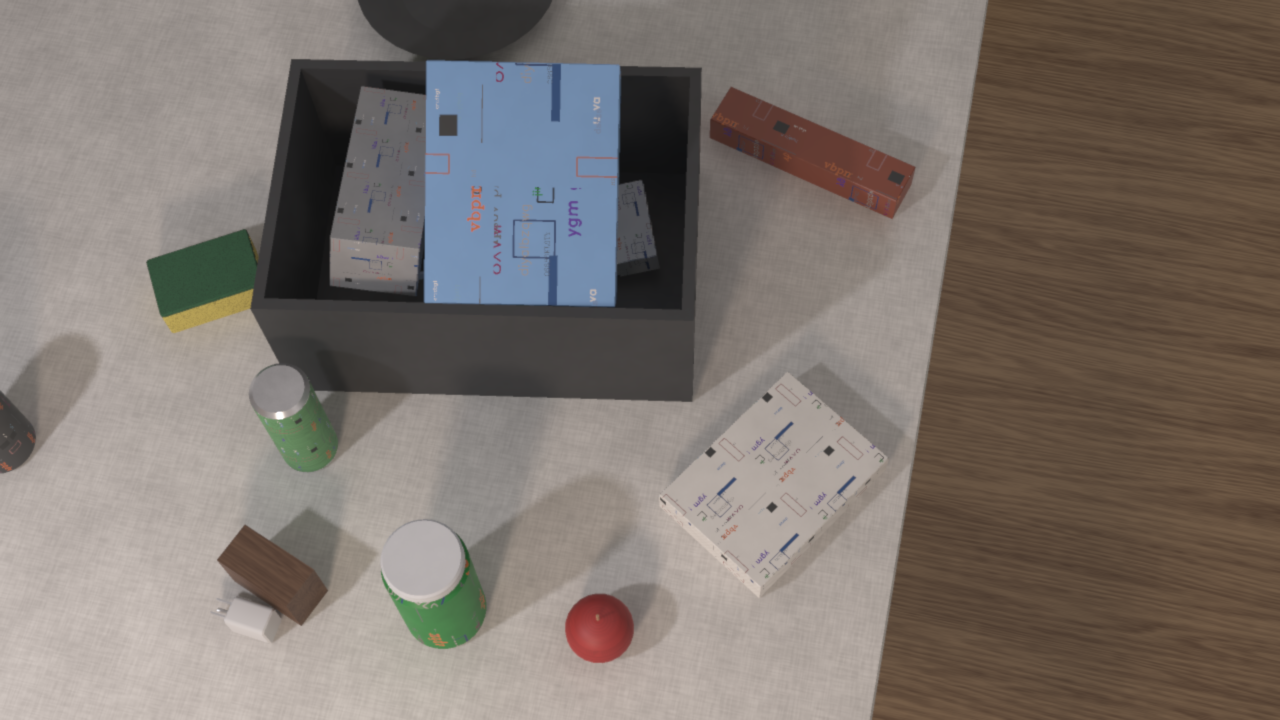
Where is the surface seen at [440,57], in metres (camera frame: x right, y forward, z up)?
(-0.207, 1.666, 0.314)

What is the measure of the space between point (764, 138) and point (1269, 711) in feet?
3.278

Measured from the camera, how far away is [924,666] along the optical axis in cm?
201.4

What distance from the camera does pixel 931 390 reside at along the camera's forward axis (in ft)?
7.136

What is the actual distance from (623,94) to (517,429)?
1.077 feet

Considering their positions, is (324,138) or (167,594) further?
(324,138)

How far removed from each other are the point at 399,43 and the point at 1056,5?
119.0 centimetres

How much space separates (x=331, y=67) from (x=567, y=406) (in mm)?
382

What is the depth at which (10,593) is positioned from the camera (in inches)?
57.09

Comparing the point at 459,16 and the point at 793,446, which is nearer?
the point at 793,446

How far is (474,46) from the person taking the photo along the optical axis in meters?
1.678

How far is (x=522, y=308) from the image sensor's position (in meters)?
1.370

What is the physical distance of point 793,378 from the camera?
148.8 centimetres

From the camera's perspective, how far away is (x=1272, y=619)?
2.029 m

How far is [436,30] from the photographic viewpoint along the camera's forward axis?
1701 millimetres

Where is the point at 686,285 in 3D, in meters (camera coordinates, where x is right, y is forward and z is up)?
(0.040, 1.376, 0.064)

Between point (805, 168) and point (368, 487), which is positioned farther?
point (805, 168)
